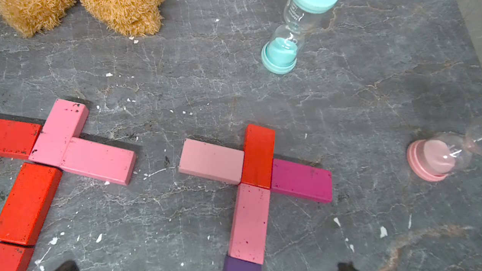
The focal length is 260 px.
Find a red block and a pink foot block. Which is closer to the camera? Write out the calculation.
Red block: pixel (22, 217), depth ≈ 21.1 cm
Pink foot block: pixel (210, 161), depth ≈ 24.6 cm
Compare the depths: 21.1 < 24.6
Closer: red block
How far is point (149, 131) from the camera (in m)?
0.265
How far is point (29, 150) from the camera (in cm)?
23.2
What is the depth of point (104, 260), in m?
0.218
